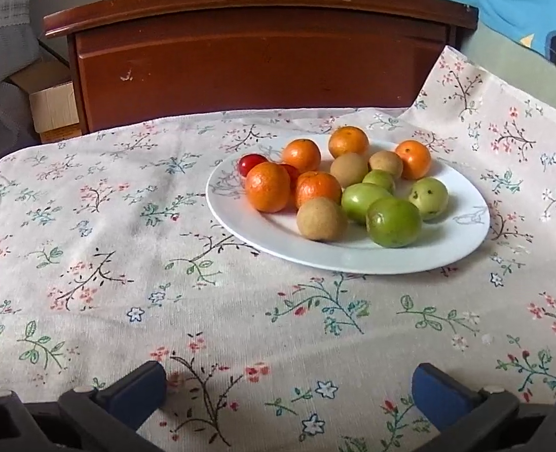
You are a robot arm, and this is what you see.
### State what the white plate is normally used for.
Holding or serving food.

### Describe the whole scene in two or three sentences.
A white plate holding orange, green, brown and red fruits rests on a pale cloth printed with small flowers and branches. Behind it stands a reddish-brown wooden panel, with a cardboard box to the left. The dark tips of a gripper show at the bottom edge of the view.

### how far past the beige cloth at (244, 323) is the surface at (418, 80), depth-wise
236 millimetres.

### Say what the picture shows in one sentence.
The picture shows a plate of assorted small fruits on a floral cloth, seen from above a gripper's two dark fingers.

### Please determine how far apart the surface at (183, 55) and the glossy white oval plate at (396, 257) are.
323 millimetres.

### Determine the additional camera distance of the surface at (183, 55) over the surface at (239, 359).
225 millimetres.

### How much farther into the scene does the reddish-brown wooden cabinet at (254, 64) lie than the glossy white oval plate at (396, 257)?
194 millimetres.

